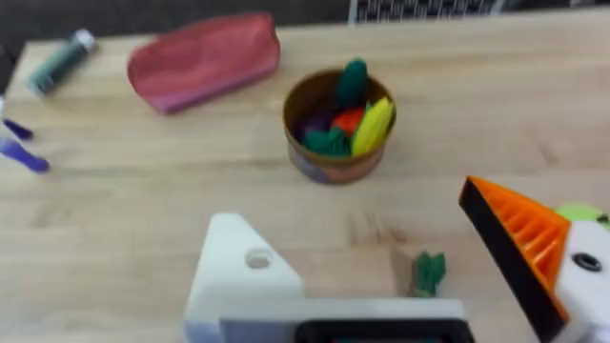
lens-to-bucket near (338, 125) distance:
17.8 inches.
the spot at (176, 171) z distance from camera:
19.9 inches.
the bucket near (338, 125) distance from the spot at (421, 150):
5.4 inches.
